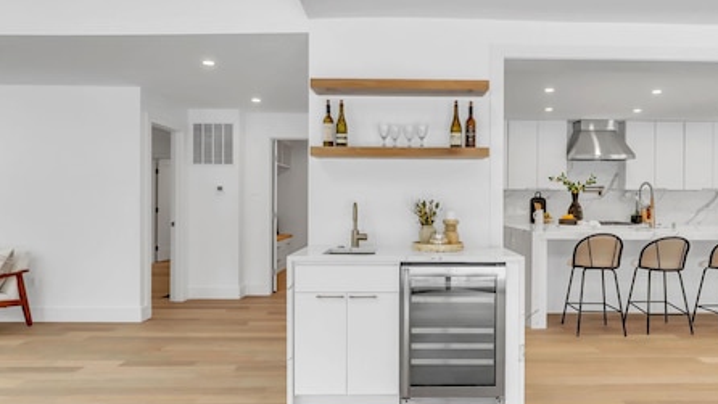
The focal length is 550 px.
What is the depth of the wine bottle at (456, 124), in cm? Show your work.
Opposite edges: (456, 100), (456, 148)
Real size: about 30.9 cm
Apparent size = 148 - 100 = 48 px
Depth = focal length * real size / apparent size = 550 * 30.9 / 48 = 354.1 cm
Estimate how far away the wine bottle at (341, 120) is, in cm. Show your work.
Opposite edges: (341, 100), (341, 146)
Real size: about 29.5 cm
Apparent size = 146 - 100 = 46 px
Depth = focal length * real size / apparent size = 550 * 29.5 / 46 = 352.7 cm
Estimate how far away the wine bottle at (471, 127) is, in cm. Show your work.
Opposite edges: (470, 101), (470, 147)
Real size: about 29.7 cm
Apparent size = 147 - 101 = 46 px
Depth = focal length * real size / apparent size = 550 * 29.7 / 46 = 355.1 cm
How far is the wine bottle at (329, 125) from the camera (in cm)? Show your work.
Opposite edges: (329, 100), (328, 146)
Real size: about 29.8 cm
Apparent size = sqrt((329 - 328)^2 + (146 - 100)^2) = 46 px
Depth = focal length * real size / apparent size = 550 * 29.8 / 46 = 356.3 cm
